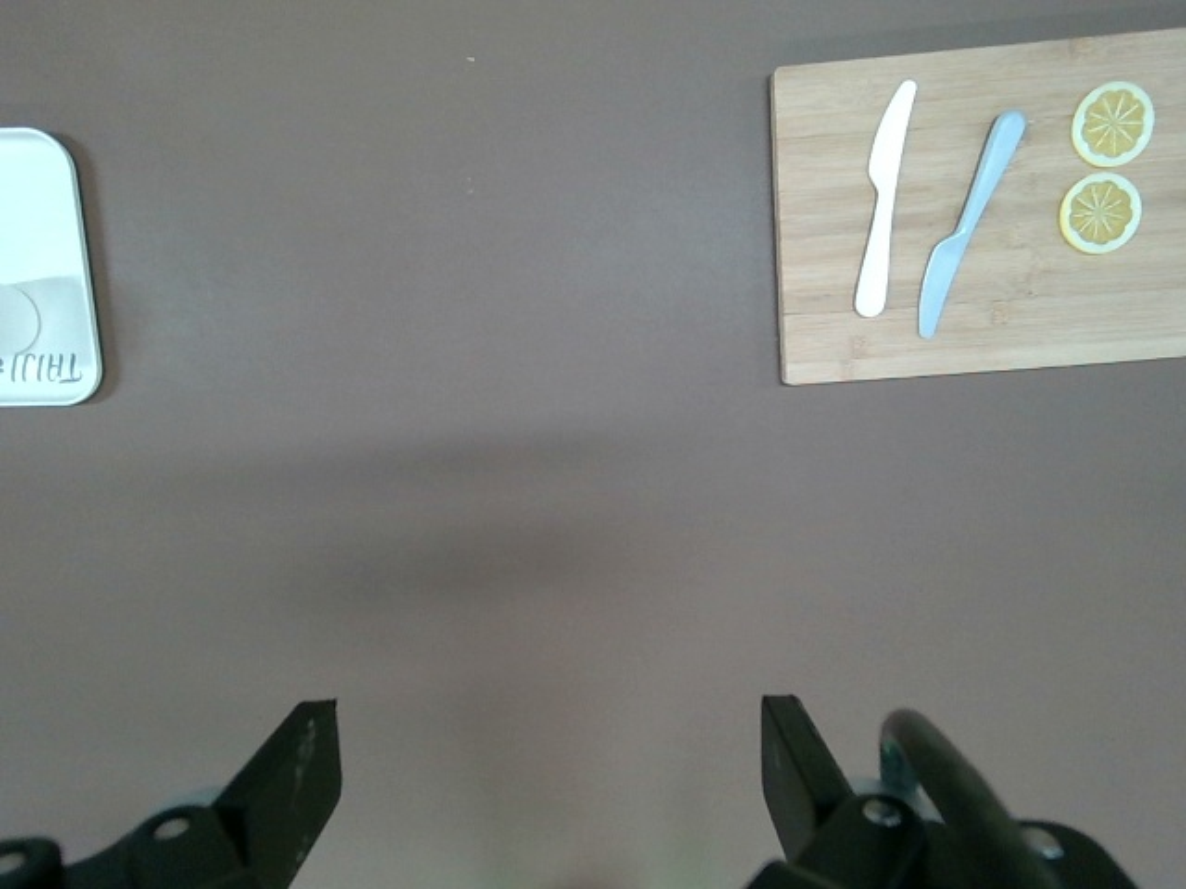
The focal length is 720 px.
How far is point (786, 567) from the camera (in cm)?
60.5
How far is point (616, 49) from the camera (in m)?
0.55
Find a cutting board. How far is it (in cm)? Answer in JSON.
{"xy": [1031, 300], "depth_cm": 55.5}
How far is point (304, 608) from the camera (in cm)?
63.0
